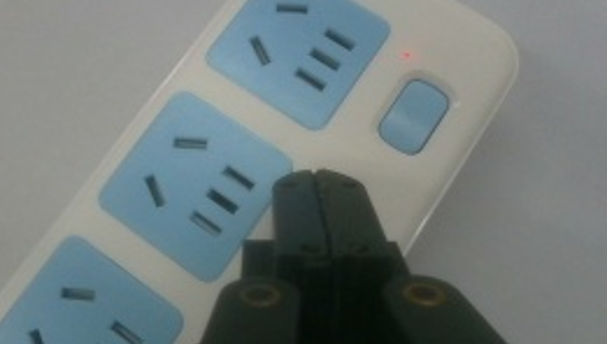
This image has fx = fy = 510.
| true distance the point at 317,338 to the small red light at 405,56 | 2.9 inches. |
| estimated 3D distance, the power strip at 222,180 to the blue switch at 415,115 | 1.8 inches. |
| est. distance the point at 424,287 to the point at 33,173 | 4.8 inches. |
